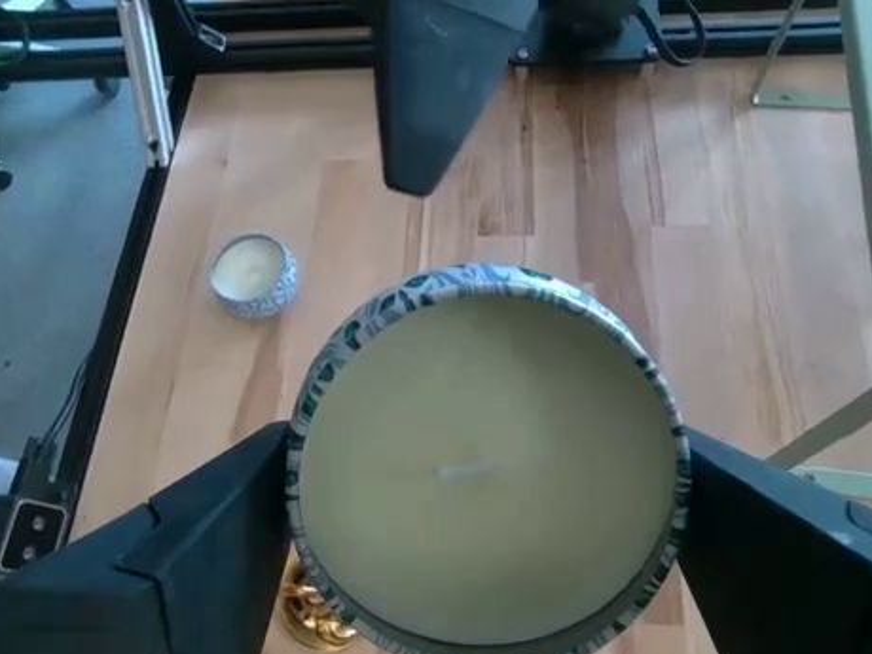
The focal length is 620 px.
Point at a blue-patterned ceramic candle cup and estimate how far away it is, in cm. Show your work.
Pixel: (490, 461)
Endpoints: (288, 457), (689, 484)
Size in pixels = √((689 - 288)² + (484 - 457)²) = 402 px
Actual size ≈ 5.9 cm
Depth = focal length · actual size / size in pixels = 620 · 5.9 / 402 = 9.1 cm
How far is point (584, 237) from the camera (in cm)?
47.5
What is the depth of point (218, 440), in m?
0.438
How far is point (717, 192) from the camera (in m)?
0.479
